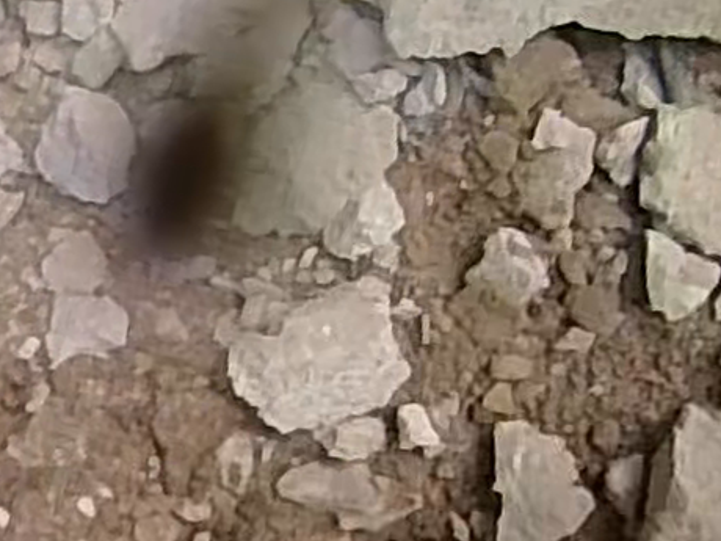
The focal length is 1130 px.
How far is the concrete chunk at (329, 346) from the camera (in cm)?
35.1
